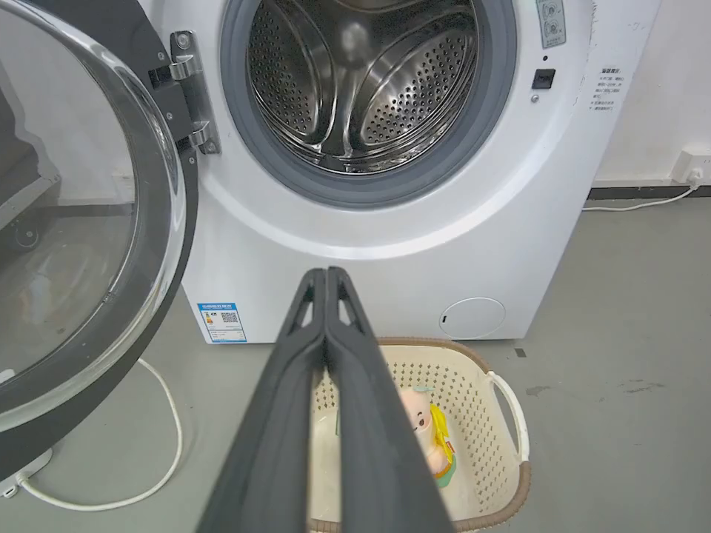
The estimated depth of the point at (34, 466) from the camera is 52.2 cm.
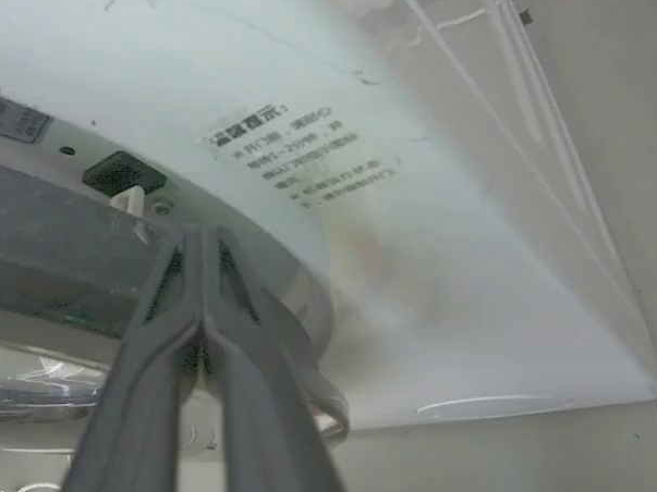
The estimated depth of the point at (608, 136) from the camera is 59.6 cm.
